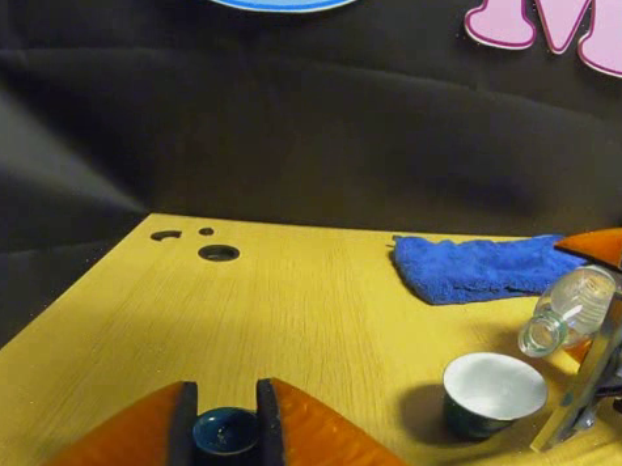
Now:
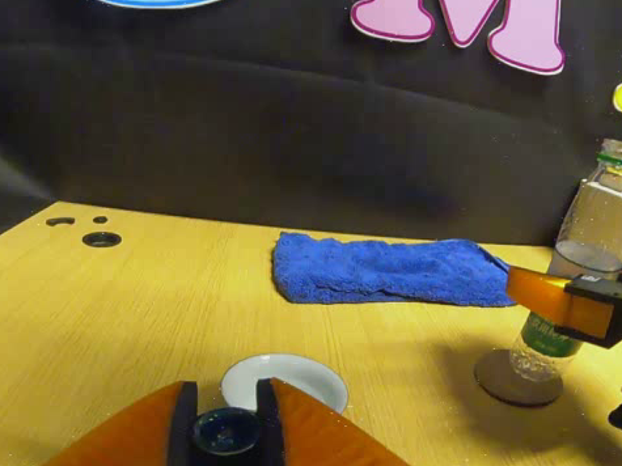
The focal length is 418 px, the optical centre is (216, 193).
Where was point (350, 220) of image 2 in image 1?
[456, 221]
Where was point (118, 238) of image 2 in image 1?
[235, 251]
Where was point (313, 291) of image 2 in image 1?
[451, 292]
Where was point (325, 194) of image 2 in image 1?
[435, 197]
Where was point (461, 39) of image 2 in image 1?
[557, 46]
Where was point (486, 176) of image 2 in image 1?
[573, 175]
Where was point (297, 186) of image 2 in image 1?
[411, 190]
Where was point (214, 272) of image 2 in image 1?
[345, 280]
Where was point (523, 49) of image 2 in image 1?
[606, 54]
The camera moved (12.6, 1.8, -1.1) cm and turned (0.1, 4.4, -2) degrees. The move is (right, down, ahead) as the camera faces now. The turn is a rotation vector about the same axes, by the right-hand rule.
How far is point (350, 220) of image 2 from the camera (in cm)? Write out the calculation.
Same point in image 1: (456, 221)
Lens distortion: too large to triangulate
Estimated depth ≈ 63.0 cm
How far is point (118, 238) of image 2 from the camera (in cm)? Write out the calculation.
Same point in image 1: (235, 251)
Lens distortion: too large to triangulate
Estimated depth ≈ 59.9 cm
